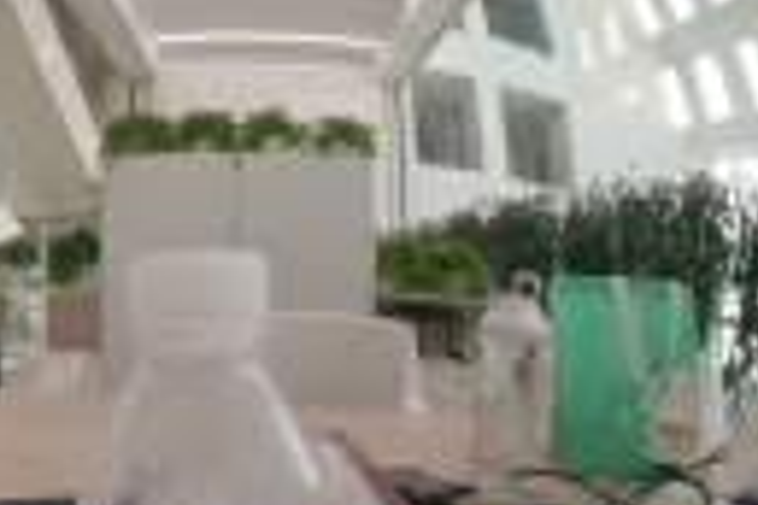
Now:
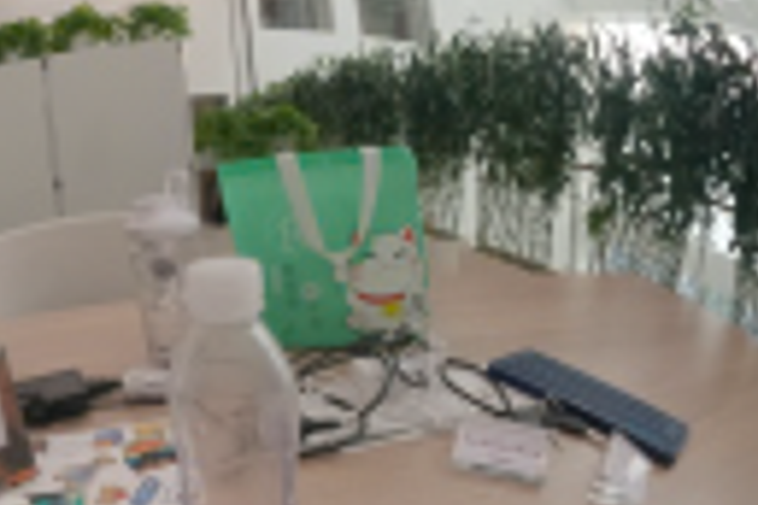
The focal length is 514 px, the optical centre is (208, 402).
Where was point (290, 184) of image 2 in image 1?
[620, 308]
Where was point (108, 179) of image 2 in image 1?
[287, 292]
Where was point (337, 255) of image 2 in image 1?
[649, 383]
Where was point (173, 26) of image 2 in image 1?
[361, 145]
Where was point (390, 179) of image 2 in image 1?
[686, 314]
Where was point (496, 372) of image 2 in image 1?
[748, 501]
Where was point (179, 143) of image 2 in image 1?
[360, 267]
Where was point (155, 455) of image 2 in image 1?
out of view
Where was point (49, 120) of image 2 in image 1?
[235, 221]
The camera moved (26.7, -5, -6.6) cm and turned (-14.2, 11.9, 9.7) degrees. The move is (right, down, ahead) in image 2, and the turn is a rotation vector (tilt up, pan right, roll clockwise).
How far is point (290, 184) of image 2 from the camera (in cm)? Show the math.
In image 1: (620, 308)
Lens distortion: too large to triangulate
Depth ~ 57.0 cm
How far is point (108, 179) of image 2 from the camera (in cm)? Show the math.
In image 1: (287, 292)
Lens distortion: too large to triangulate
Depth ~ 260.9 cm
